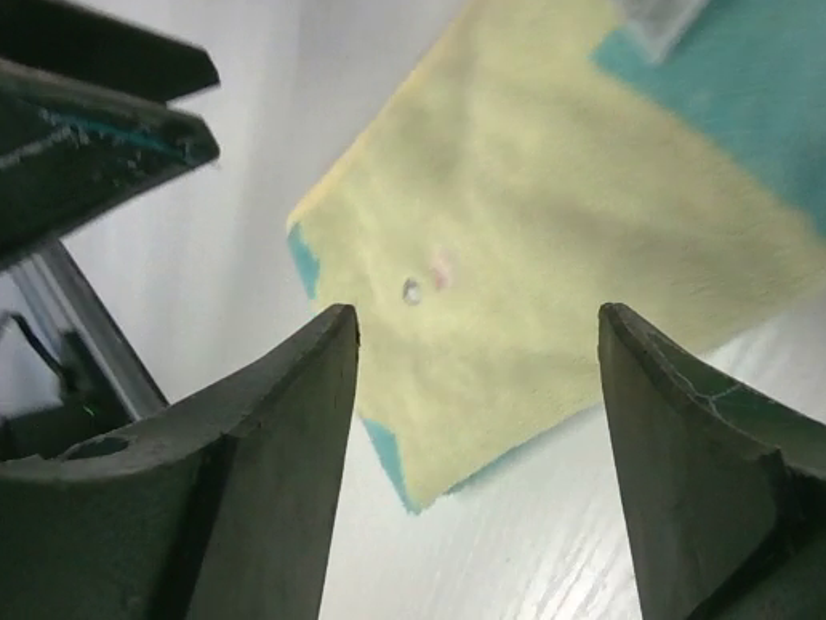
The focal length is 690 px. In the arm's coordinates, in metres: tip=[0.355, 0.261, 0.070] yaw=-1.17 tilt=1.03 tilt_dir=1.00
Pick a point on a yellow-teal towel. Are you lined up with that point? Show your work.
Yellow-teal towel: pixel (569, 178)
Where the gripper would land if it went straight down: (621, 282)
Error right in the image ≈ -0.017 m
Error up in the image ≈ 0.028 m
Image right, in the arm's axes = (cos(yaw), sin(yaw)) = (cos(-1.17), sin(-1.17)) = (0.390, -0.921)
Image up, in the arm's axes = (-sin(yaw), cos(yaw)) = (0.921, 0.390)
Move = error right × image right + error up × image up = -0.017 × (0.390, -0.921) + 0.028 × (0.921, 0.390) = (0.019, 0.027) m
New position = tip + move = (0.355, 0.261) + (0.019, 0.027) = (0.374, 0.288) m
Distance to move = √(0.019² + 0.027²) = 0.033 m
Lined up (within 0.02 m)? 0.033 ≥ 0.02, so no
